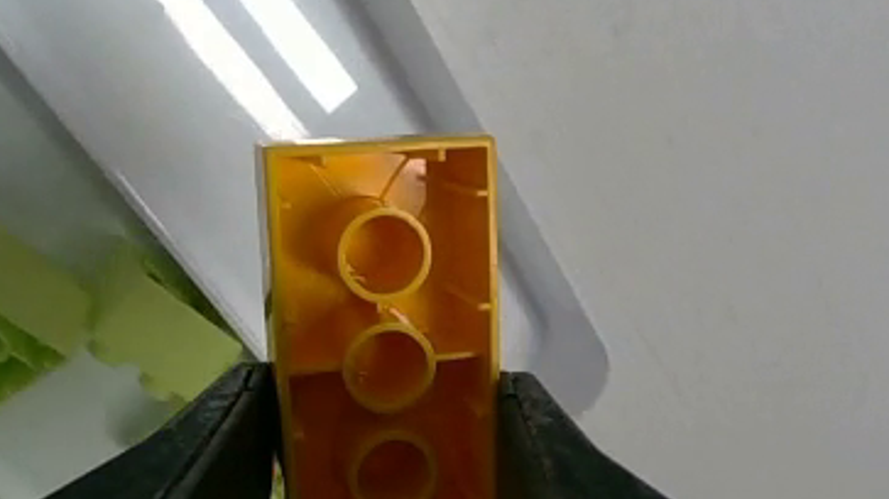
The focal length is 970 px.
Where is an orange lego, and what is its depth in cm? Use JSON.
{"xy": [380, 223], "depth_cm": 13.0}
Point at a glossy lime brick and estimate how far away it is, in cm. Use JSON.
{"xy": [6, 316], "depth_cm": 20.8}
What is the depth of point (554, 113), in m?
0.296
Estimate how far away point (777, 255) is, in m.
0.358
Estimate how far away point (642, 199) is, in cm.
32.1
